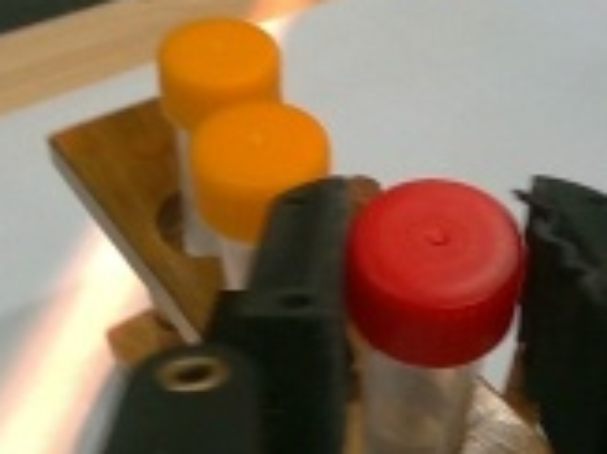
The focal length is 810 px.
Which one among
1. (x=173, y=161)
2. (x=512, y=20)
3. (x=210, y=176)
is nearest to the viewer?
(x=210, y=176)

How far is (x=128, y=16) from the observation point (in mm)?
438

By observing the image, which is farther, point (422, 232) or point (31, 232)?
point (31, 232)

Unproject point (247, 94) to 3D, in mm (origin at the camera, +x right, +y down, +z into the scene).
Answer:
(-9, -21, 133)

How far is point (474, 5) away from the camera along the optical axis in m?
0.40

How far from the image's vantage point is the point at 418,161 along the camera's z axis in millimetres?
312

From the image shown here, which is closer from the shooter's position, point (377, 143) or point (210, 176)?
point (210, 176)

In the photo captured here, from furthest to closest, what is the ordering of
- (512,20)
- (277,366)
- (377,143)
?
(512,20) → (377,143) → (277,366)

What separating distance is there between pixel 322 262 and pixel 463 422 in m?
0.04

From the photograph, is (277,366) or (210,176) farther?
(210,176)

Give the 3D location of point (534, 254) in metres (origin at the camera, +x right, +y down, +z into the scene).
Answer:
(0.026, 0.003, 0.091)

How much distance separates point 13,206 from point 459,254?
0.803 ft

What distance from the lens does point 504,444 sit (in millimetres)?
123

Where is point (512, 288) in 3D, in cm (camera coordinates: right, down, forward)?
(2.3, 0.7, 8.7)

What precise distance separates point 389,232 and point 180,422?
1.37 inches

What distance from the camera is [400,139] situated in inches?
12.67

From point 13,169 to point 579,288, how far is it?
0.899 feet

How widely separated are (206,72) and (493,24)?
0.28 m

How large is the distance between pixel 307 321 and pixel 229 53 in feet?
0.24

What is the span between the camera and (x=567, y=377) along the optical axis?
8.1 cm

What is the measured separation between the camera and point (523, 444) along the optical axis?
122 mm

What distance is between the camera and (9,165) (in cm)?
31.6

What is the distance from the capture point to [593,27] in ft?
1.25
